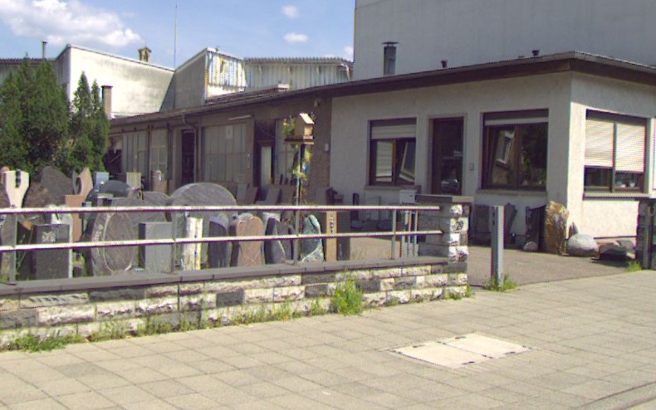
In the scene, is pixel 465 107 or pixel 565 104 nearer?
pixel 565 104

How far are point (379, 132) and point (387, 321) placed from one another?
12129 mm

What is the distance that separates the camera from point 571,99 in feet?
50.9

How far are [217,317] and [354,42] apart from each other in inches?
922

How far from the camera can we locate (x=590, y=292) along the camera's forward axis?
35.6 ft

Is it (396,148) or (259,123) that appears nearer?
(396,148)

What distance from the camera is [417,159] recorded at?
60.9 feet

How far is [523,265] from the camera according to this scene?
13.0 meters

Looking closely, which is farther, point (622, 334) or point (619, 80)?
point (619, 80)

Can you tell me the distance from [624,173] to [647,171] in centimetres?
197

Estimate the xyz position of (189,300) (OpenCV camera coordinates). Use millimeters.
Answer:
(-1203, 787, 7020)

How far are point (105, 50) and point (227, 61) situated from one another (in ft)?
21.6

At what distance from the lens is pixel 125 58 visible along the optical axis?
4294cm

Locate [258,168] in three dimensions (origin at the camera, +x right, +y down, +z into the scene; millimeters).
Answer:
(-2130, -1044, 24655)

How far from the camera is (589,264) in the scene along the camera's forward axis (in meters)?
13.8

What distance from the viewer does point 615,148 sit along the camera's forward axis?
16901 mm

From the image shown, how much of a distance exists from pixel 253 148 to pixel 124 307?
18.3m

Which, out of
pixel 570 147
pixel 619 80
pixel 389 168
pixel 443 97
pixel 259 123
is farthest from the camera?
pixel 259 123

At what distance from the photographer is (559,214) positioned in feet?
50.5

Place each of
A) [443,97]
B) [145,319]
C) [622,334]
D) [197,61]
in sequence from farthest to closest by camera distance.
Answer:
[197,61]
[443,97]
[622,334]
[145,319]

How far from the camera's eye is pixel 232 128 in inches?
1031

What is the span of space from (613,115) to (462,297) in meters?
8.47

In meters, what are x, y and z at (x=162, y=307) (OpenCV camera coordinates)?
(-1.41, 0.84, 6.88)
